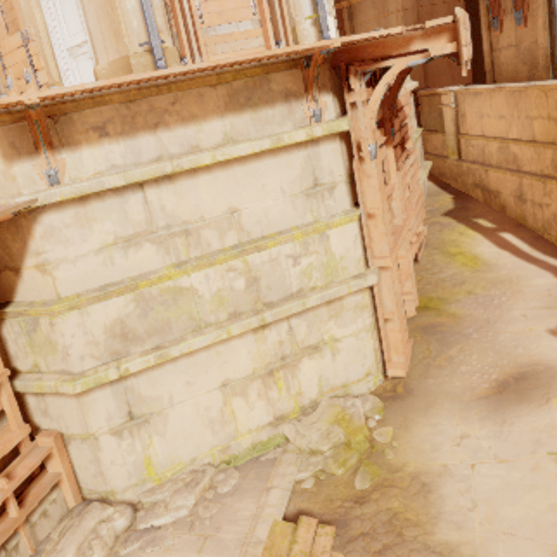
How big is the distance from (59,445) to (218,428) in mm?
1984

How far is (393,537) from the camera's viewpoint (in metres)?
6.30

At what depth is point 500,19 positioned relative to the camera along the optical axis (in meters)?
12.0

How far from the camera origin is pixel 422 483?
6.95 meters

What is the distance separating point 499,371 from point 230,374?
385cm

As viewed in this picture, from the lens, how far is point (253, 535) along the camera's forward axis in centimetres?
644

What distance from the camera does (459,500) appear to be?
6.61m

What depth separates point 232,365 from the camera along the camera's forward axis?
24.3ft

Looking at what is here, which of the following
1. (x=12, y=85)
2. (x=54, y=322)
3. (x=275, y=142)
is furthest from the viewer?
(x=12, y=85)

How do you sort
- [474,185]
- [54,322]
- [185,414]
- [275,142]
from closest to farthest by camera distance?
1. [54,322]
2. [275,142]
3. [185,414]
4. [474,185]

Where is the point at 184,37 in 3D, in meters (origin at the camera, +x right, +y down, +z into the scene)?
(-1.42, -3.63, 7.99)

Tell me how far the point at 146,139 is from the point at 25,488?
14.3 feet

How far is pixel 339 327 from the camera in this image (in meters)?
7.97

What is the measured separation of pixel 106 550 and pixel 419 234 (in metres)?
8.88

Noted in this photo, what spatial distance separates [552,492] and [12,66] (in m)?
11.6

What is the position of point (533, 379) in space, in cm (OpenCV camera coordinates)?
(348, 135, 777)

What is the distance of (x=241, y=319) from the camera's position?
7185 mm

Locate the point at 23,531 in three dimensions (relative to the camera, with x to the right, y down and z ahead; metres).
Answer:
(-2.88, 2.82, 6.43)

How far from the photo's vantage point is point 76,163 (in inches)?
239

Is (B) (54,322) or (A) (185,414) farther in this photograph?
(A) (185,414)

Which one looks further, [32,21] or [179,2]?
[32,21]

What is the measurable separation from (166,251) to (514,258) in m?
7.52

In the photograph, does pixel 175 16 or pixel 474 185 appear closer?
pixel 175 16
